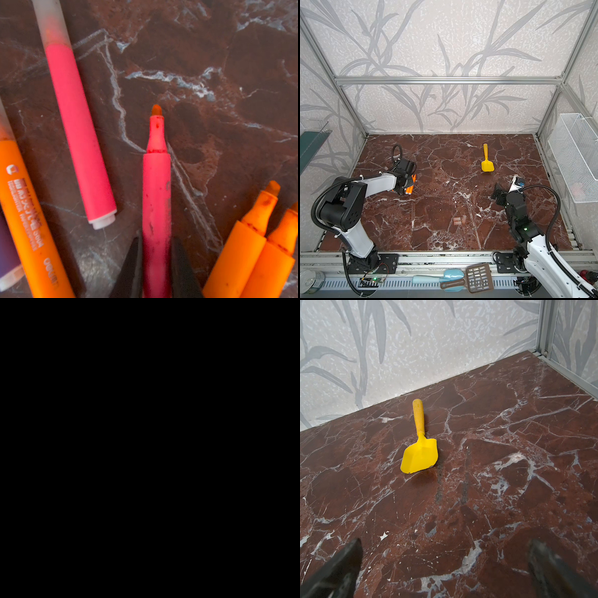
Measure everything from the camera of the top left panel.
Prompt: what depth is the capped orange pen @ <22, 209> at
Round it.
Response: 10 centimeters

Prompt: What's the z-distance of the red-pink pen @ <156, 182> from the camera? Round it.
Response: 9 centimeters

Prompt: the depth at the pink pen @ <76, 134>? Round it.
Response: 10 centimeters

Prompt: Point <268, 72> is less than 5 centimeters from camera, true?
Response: no

